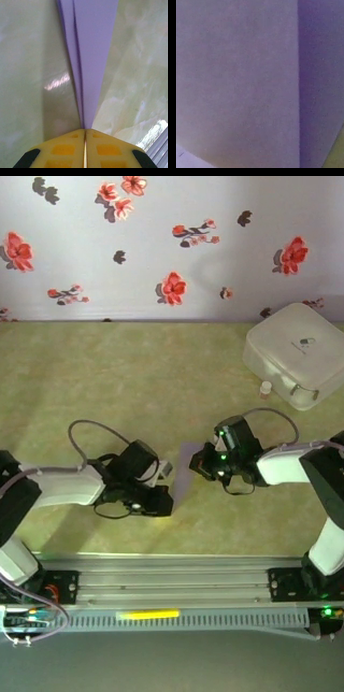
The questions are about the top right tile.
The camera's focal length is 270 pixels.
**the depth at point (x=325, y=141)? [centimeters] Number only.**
6.4

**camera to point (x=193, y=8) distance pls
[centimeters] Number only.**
6.5

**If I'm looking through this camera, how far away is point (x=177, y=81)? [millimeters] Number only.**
73

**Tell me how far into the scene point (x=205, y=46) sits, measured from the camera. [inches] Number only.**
2.6

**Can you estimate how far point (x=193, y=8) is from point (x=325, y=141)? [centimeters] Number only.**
4.5

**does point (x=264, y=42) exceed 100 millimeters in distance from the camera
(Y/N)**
N

